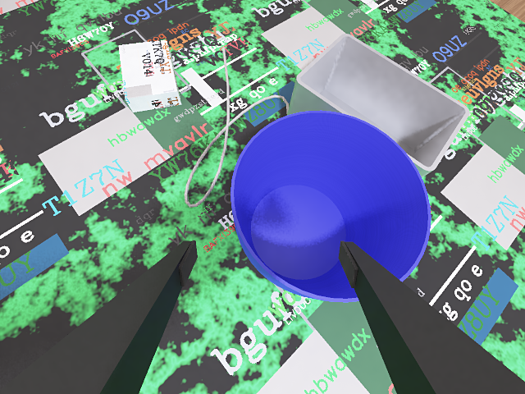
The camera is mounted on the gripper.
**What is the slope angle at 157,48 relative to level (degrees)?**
0°

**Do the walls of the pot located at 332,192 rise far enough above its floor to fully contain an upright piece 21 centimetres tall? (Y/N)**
N

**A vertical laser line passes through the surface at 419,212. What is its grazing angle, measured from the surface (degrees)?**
0°

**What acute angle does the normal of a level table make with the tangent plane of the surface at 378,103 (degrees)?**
0°

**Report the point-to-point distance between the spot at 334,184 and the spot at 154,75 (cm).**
28 centimetres

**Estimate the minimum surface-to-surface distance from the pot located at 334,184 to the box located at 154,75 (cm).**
17 centimetres

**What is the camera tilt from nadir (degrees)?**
21°

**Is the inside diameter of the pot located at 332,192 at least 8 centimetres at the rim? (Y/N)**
Y

